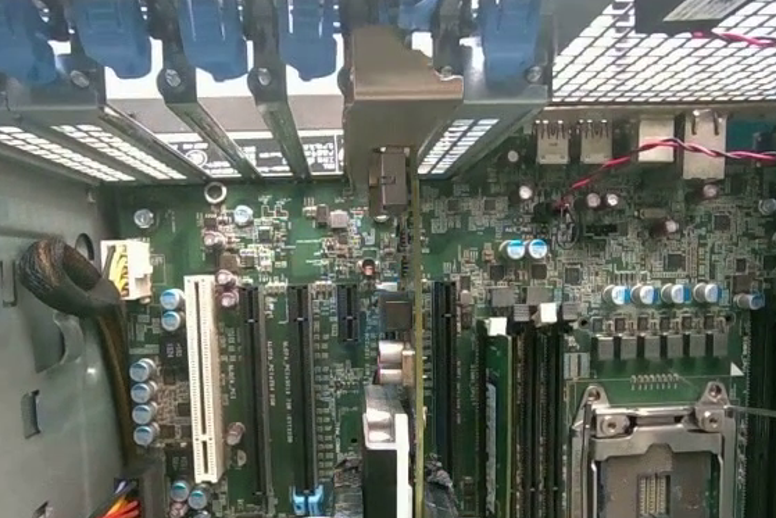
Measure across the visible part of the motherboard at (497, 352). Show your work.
True size ≈ 27.6 cm
Edges: (130, 319), (749, 375)
Size in the image = sqrt((749 - 130)^2 + (375 - 319)^2) = 622 px
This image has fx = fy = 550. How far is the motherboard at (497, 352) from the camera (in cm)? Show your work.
Depth = focal length * true size / size in the image = 550 * 27.6 / 622 = 24.4 cm
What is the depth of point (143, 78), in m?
0.123
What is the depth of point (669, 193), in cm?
23.6
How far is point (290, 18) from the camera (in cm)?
10.9
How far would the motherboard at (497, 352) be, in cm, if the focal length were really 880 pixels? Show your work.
Depth = focal length * true size / size in the image = 880 * 27.6 / 622 = 39.0 cm
